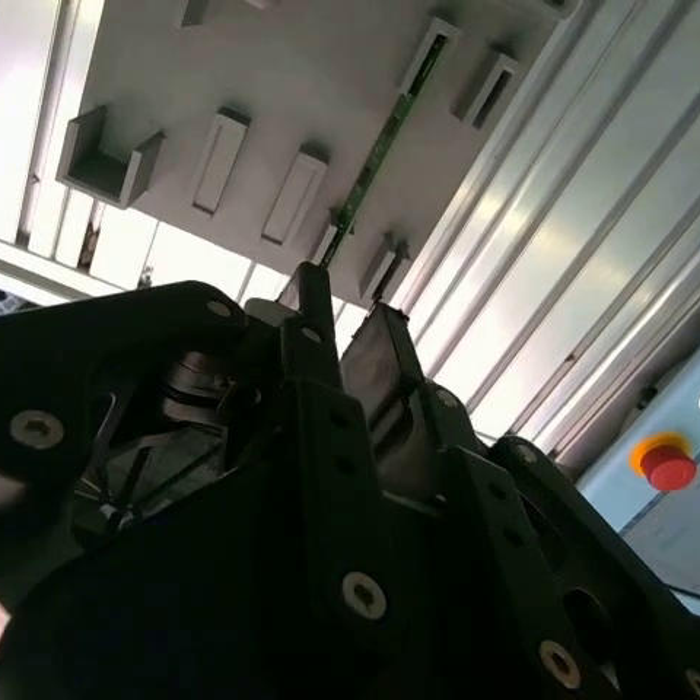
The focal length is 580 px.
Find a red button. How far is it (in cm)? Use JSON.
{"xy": [668, 470], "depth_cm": 35.5}
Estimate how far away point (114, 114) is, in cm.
31.3
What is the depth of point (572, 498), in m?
0.112
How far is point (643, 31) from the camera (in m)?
0.286
